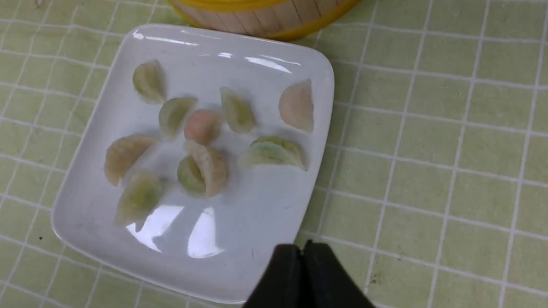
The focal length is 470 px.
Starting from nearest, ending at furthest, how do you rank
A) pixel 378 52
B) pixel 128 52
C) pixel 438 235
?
pixel 438 235
pixel 378 52
pixel 128 52

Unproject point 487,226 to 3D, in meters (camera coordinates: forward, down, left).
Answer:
(0.354, 0.055, -0.160)

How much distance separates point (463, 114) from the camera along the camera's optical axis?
384 millimetres

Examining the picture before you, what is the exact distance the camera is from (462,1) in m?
0.41

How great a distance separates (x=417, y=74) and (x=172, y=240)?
25.9cm

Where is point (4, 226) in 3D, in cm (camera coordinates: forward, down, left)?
(48.8, 7.4, 27.2)

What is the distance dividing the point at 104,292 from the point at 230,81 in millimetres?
225

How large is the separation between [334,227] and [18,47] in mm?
426

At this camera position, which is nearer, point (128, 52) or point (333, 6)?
point (333, 6)

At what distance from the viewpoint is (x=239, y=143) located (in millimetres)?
430

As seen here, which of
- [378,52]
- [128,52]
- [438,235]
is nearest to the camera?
[438,235]

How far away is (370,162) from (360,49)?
107 millimetres

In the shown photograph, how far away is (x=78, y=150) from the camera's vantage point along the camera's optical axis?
464 mm

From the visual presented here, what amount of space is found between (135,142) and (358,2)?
0.25 m

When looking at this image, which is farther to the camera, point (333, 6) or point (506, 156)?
point (333, 6)

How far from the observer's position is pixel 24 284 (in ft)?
1.51

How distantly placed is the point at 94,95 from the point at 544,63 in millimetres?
425

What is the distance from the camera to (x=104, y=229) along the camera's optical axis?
442mm

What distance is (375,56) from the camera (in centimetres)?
42.2

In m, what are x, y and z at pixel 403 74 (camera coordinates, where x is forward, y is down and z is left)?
(0.410, -0.069, -0.112)

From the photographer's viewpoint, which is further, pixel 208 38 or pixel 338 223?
pixel 208 38

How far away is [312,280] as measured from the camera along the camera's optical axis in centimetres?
9.6

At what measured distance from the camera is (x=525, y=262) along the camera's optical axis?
339mm
